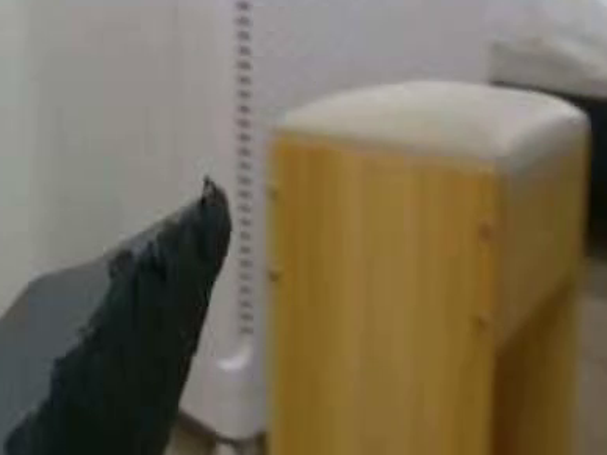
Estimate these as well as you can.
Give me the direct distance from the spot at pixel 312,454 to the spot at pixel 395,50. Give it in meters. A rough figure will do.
~0.50 meters
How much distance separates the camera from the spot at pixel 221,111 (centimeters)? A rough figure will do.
~98 centimeters
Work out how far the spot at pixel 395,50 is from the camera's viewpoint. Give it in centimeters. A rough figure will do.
~110 centimeters
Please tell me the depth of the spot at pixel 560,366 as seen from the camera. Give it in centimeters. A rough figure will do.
~93 centimeters
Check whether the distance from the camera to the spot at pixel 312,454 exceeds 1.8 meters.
No
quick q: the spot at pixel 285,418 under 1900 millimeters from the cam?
Yes
